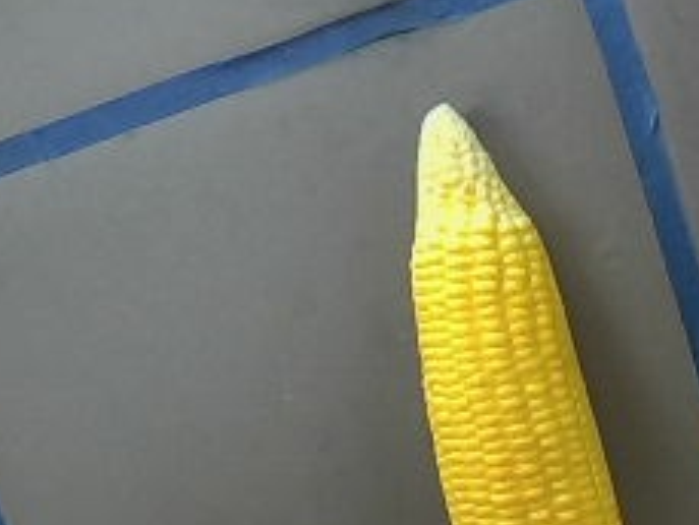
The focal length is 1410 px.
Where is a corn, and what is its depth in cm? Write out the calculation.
Position in the image: (523, 474)
Opposite edges: (436, 436), (587, 399)
Size in pixels = √((587 − 436)² + (436 − 399)²) = 155 px
Actual size ≈ 4.4 cm
Distance from the camera = focal length × actual size / size in pixels = 1410 × 4.4 / 155 = 40.0 cm
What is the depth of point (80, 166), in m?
0.431
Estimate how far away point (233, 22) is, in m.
0.414
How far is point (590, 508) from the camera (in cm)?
40.0
